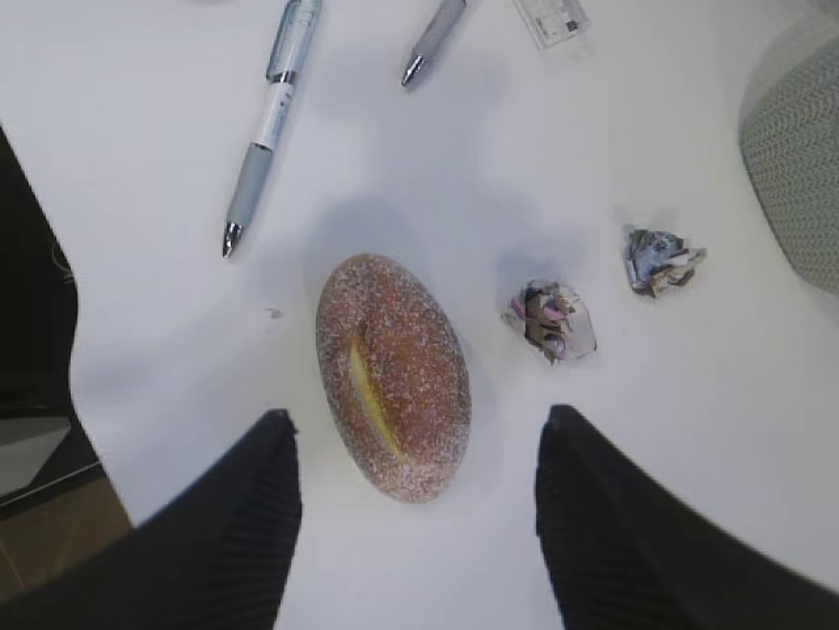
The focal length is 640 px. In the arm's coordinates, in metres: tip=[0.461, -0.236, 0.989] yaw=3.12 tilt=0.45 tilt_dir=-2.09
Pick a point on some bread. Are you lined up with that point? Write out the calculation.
Bread: at (395, 374)
Where the gripper would land: (327, 339)
Offset right in the image ~ 0.025 m
Offset up in the image ~ -0.014 m
Image right, in the arm's axes = (cos(yaw), sin(yaw)) = (cos(3.12), sin(3.12)) = (-1.000, 0.022)
Image up, in the arm's axes = (-sin(yaw), cos(yaw)) = (-0.022, -1.000)
Move = offset right * image right + offset up * image up = 0.025 * (-1.000, 0.022) + (-0.014) * (-0.022, -1.000) = (-0.025, 0.015) m
Target = tip + move = (0.461, -0.236) + (-0.025, 0.015) = (0.436, -0.221) m
Distance to move = sqrt((-0.025)**2 + 0.015**2) = 0.029 m
Lined up (within 0.02 m)? 0.029 >= 0.02, so no
